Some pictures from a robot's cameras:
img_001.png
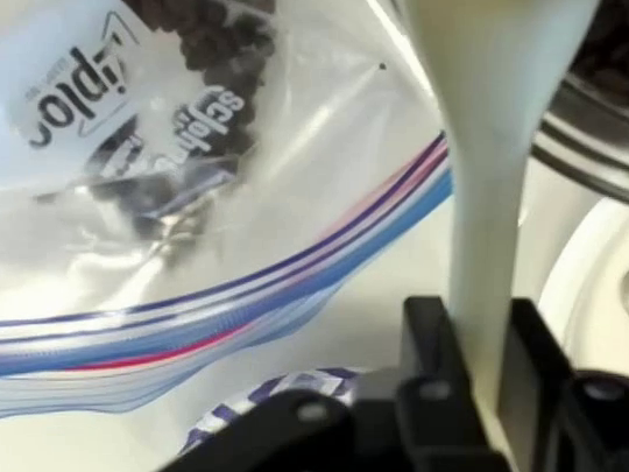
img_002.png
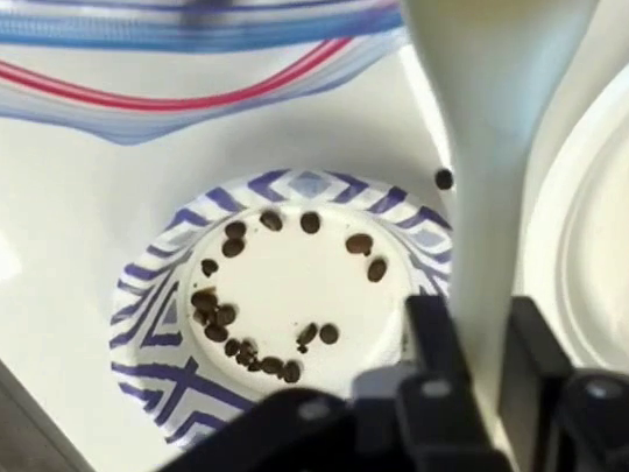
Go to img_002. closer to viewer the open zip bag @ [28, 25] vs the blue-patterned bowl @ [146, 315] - The open zip bag
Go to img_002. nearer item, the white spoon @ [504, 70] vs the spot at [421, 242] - The white spoon @ [504, 70]
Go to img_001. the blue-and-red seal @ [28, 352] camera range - 23.9 centimetres
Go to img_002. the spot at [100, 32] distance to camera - 22.0 centimetres
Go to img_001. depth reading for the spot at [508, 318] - 15.7 centimetres
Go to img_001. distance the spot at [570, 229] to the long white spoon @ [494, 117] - 20.3 centimetres
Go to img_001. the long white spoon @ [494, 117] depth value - 14.9 centimetres
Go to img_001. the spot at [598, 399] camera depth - 12.4 centimetres
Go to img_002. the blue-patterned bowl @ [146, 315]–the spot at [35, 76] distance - 12.3 centimetres
